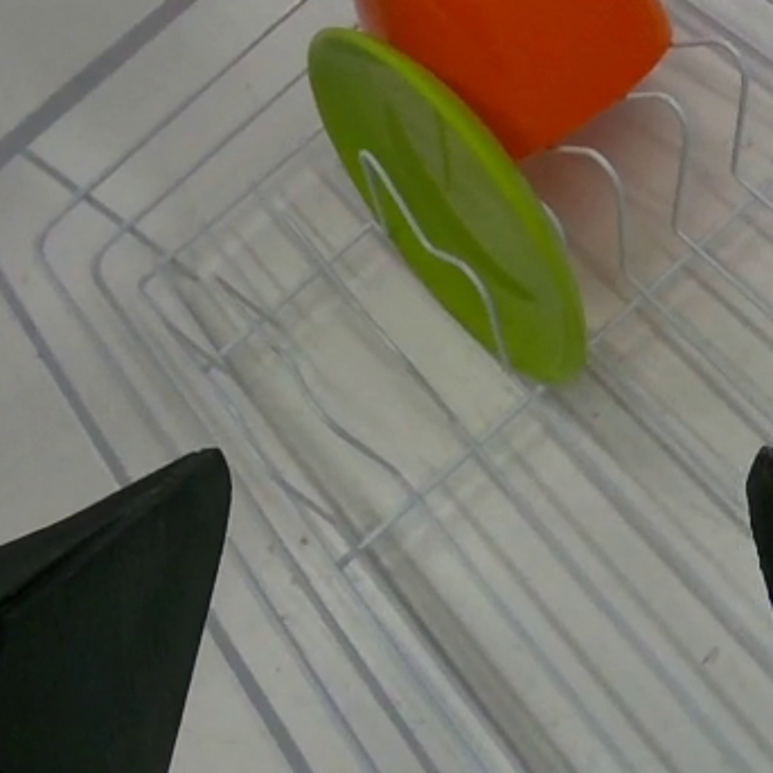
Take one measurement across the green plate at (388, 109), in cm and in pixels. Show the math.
Physical size ≈ 13.9 cm
Edges: (332, 29), (574, 374)
Size in pixels = √((574 - 332)² + (374 - 29)²) = 421 px
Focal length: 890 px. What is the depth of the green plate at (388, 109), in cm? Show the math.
Distance = focal length × physical size / size in pixels = 890 × 13.9 / 421 = 29.4 cm
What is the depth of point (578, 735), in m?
0.32
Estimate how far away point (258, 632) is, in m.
0.36
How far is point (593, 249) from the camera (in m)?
0.38
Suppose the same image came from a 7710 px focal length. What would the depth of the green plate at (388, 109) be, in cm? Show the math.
Distance = focal length × physical size / size in pixels = 7710 × 13.9 / 421 = 254.6 cm
